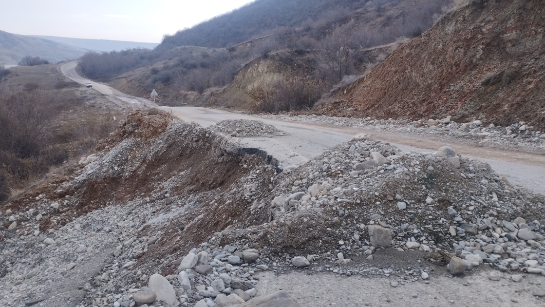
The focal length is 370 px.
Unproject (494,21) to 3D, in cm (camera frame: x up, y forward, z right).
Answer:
(521, 1444, 873)

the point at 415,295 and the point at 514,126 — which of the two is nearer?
the point at 415,295

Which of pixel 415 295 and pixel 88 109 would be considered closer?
pixel 415 295

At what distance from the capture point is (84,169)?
42.8ft

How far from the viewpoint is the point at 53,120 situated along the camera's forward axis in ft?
86.3

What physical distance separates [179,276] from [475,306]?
2.86 meters

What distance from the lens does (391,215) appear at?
4602mm

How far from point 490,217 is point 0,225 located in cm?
1269

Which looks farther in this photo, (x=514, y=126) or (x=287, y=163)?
(x=514, y=126)

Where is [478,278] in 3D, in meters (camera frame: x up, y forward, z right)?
(-1.25, 3.66, 2.06)

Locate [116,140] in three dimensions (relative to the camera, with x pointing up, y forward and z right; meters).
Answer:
(0.53, 15.00, -6.40)

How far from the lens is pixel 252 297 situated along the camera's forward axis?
3.58 m

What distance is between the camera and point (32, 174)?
59.4 ft

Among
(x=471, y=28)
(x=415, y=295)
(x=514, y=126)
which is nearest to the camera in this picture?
(x=415, y=295)

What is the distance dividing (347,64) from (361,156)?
2023cm

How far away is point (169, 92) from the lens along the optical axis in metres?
42.8

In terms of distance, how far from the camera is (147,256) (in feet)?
22.5

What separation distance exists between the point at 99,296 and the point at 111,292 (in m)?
0.51

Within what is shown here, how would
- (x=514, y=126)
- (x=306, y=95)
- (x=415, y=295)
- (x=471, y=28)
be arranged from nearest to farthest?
(x=415, y=295), (x=514, y=126), (x=471, y=28), (x=306, y=95)

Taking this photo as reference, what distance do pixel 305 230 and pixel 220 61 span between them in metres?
43.1

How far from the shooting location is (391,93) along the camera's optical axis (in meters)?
17.1

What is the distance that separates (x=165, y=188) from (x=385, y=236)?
8024mm

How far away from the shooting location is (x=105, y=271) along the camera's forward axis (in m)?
7.34
